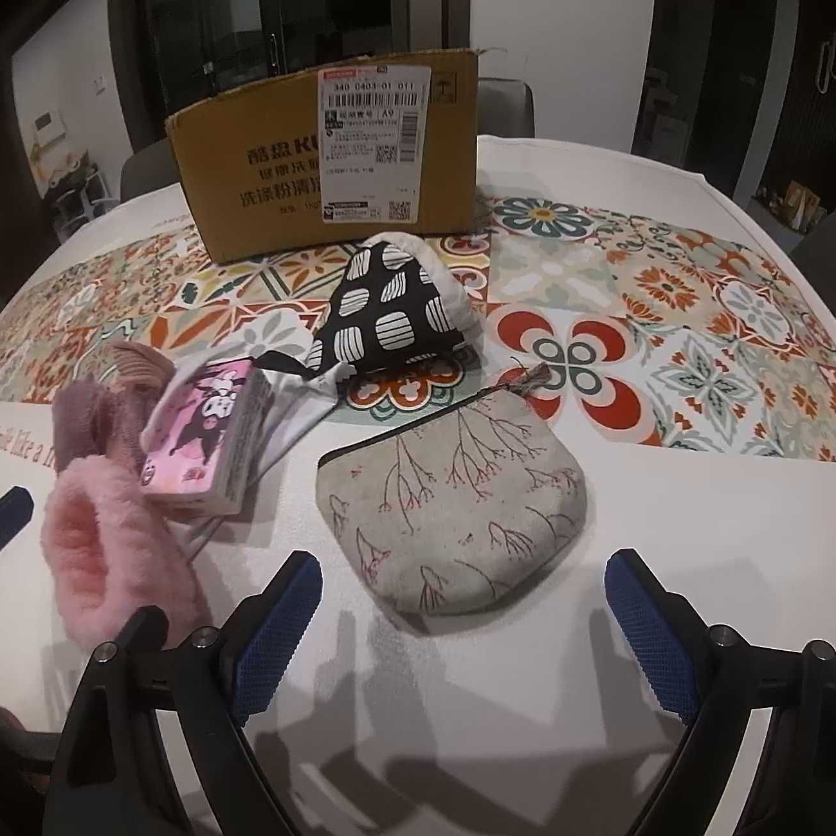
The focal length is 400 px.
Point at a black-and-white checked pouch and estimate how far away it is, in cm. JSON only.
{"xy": [397, 306], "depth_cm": 16.6}
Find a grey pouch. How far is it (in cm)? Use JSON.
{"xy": [444, 509], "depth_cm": 14.6}
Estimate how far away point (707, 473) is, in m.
0.167
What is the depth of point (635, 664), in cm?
12.2
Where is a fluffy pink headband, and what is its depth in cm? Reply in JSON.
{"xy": [136, 567], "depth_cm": 9.2}
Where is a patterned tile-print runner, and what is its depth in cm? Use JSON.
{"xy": [672, 335], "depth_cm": 22.0}
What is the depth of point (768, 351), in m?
0.220
